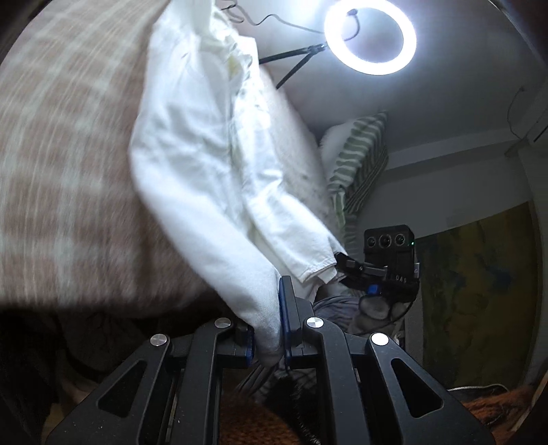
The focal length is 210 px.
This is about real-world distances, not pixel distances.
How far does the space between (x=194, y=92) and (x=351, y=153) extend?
0.848 m

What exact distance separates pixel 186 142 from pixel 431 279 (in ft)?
5.818

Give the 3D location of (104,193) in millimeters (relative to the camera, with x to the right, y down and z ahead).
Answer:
(-95, -19, 93)

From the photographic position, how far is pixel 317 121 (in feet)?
2.827

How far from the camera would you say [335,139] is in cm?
87.0

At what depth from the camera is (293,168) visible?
16.82 inches

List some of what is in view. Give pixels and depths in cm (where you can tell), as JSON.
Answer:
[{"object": "small white button shirt", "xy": [205, 164]}, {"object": "ring light", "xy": [370, 38]}, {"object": "beige checked blanket", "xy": [61, 178]}, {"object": "striped pillow", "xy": [359, 164], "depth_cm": 85.7}]

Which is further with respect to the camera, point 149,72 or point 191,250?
point 149,72

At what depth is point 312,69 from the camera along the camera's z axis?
1.896 ft

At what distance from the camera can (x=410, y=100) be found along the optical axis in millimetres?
701

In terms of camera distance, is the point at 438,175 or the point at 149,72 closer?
the point at 149,72

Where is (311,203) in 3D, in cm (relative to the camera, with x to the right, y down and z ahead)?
(9.8, -5.4, 49.5)

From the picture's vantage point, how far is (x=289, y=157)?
0.427 meters

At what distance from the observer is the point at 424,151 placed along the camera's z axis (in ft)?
3.668

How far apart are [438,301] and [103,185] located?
6.171 ft

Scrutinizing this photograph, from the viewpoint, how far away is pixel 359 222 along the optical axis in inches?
62.39

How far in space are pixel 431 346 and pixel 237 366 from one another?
1926 millimetres

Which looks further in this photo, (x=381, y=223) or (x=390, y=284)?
(x=381, y=223)
